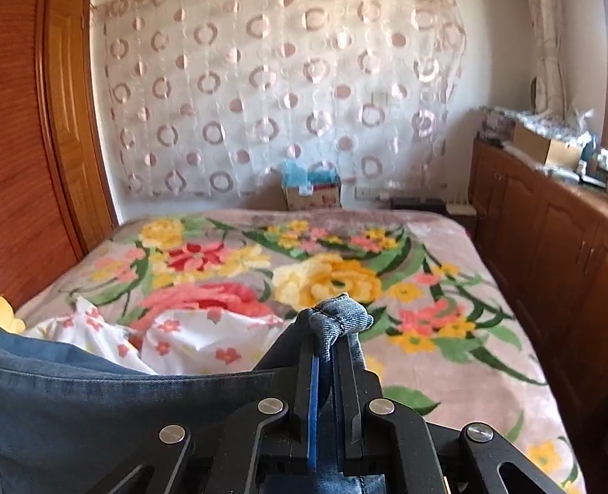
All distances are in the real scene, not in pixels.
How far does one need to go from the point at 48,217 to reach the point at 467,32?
243.6 centimetres

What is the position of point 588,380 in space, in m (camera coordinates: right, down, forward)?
(0.998, 0.454, 0.778)

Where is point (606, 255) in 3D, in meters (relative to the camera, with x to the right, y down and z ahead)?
(1.008, 0.006, 0.768)

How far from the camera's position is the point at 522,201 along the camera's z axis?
138.0 cm

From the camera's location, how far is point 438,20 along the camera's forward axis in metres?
1.614

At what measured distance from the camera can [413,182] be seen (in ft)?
7.111

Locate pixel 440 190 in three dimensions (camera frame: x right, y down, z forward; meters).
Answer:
(0.943, -0.407, 2.162)

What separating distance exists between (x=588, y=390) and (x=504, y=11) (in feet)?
7.283

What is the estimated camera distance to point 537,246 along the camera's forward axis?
1.237 metres

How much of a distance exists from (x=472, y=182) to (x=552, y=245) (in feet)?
3.362

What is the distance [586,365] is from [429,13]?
2.069 m

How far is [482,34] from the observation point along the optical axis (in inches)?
63.07

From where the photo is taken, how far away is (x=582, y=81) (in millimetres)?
1103

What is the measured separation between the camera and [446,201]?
2199 mm

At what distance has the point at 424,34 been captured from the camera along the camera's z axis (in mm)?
1675

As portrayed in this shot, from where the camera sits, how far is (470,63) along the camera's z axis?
5.644ft
